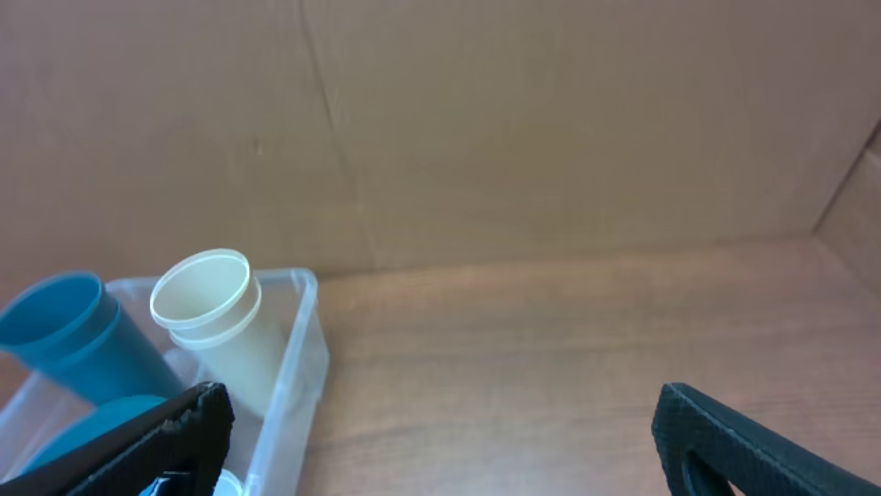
- What left-right and up-down translation of the end effector aligns it with the container at [267, 440], leaving depth alone?
[1] left by 143 mm, down by 233 mm
[2] left by 143 mm, up by 233 mm
[3] right by 143 mm, down by 233 mm
[4] right by 143 mm, up by 233 mm
- 1
- how far forward along the approach axis is the container at [267, 440] relative to the finger tips
[1] 200 mm
[2] 280 mm
- 1
